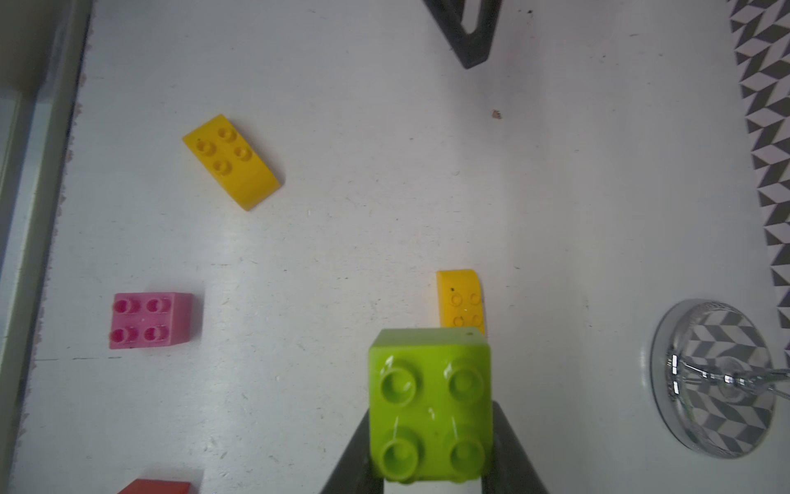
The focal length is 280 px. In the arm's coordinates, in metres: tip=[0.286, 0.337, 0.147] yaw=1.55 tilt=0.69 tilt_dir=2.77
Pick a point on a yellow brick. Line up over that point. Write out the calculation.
Yellow brick: at (461, 301)
Spot straight below the gripper: (422, 415)
Error right in the picture ≈ 0.070 m
Error up in the picture ≈ 0.038 m
Picture right, in the arm's axes = (cos(yaw), sin(yaw)) = (cos(1.55), sin(1.55)) = (0.021, 1.000)
Picture up, in the arm's axes = (-sin(yaw), cos(yaw)) = (-1.000, 0.021)
Move = error right × picture right + error up × picture up = 0.070 × (0.021, 1.000) + 0.038 × (-1.000, 0.021) = (-0.037, 0.071) m
Target = tip + move = (0.286, 0.337) + (-0.037, 0.071) = (0.249, 0.408) m
Length of the move = √((-0.037)² + 0.071²) = 0.080 m
Lined up before moving (within 0.02 m)? 0.080 ≥ 0.02, so no
